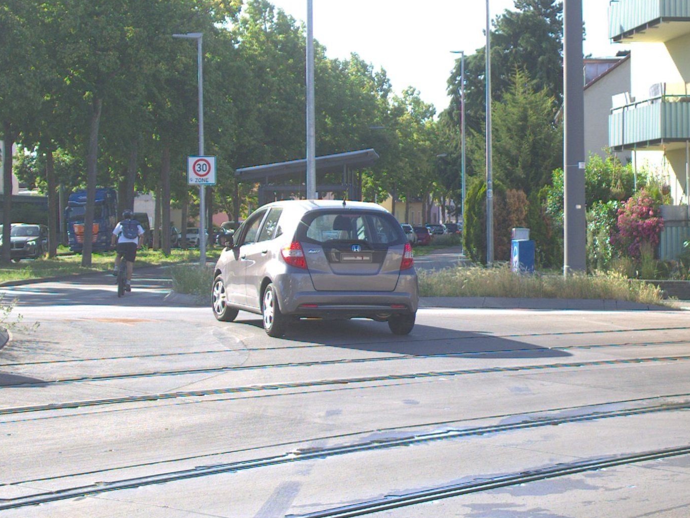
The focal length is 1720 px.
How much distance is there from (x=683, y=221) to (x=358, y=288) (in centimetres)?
2213

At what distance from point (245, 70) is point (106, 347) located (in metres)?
49.9

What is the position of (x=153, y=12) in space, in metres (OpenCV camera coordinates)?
(-5.77, -7.37, 51.91)

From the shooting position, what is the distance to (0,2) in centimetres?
4919

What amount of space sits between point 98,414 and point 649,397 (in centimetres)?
437

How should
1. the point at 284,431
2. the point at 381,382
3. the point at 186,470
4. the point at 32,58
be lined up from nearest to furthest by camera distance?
the point at 186,470, the point at 284,431, the point at 381,382, the point at 32,58

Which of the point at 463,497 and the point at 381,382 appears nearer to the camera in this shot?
the point at 463,497

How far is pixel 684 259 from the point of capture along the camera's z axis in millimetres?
38765

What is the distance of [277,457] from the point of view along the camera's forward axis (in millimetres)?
10519

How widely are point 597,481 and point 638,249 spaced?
30926 millimetres

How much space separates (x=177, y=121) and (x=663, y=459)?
5739cm

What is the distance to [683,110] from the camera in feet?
128

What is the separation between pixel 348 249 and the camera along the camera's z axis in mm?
18527

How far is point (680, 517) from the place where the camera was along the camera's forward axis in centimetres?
870

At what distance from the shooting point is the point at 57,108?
173 ft

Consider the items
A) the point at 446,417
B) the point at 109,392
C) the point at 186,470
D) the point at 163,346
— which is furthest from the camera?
the point at 163,346

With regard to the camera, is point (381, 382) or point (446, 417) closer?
point (446, 417)

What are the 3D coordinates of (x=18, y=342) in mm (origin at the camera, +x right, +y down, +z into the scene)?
(-3346, 851, 17670)

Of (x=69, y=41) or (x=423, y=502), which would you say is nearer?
(x=423, y=502)

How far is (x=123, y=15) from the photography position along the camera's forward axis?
51.5 meters

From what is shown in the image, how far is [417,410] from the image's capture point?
12811 mm

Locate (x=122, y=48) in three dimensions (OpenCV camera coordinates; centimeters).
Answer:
(-670, -629, 5194)

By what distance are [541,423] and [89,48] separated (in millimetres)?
40092
